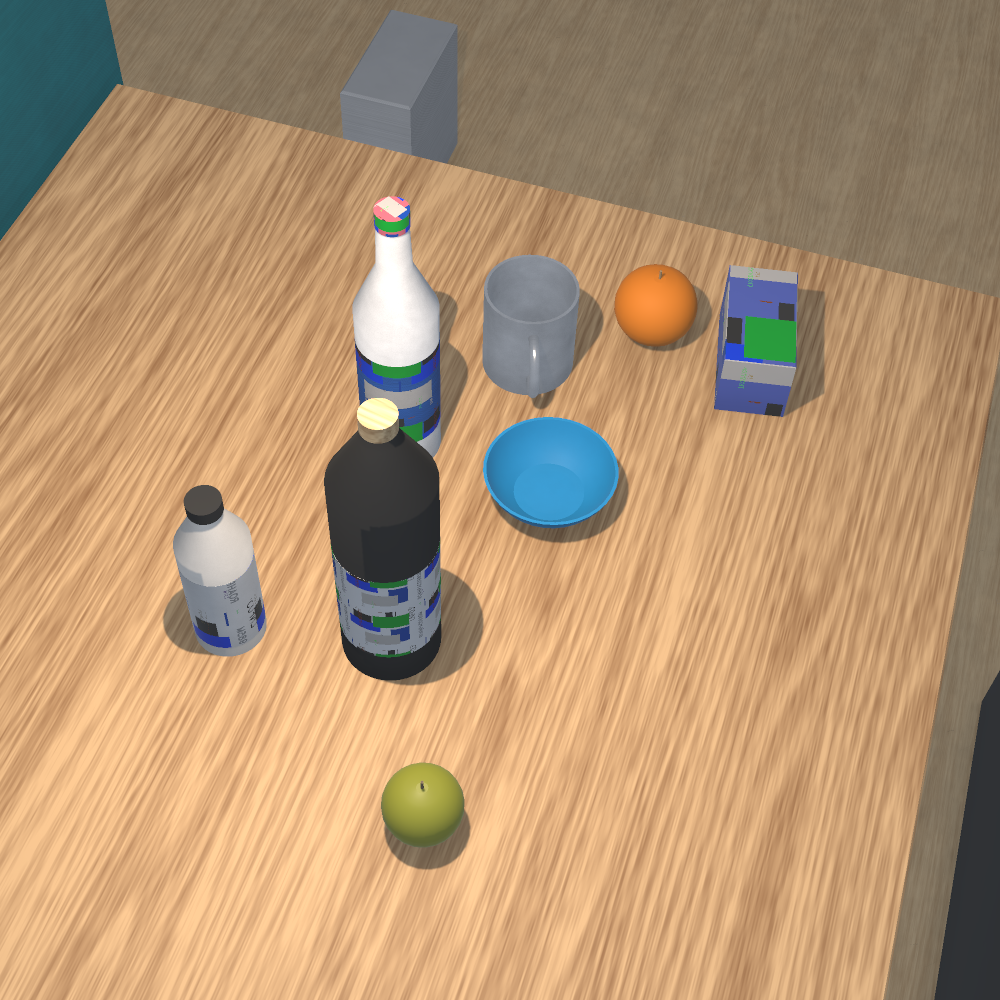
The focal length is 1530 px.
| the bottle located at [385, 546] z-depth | 1.2 m |
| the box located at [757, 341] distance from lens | 1.5 m |
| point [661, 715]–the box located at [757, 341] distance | 0.4 m |
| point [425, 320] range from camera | 1.3 m |
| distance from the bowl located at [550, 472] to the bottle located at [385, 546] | 0.3 m |
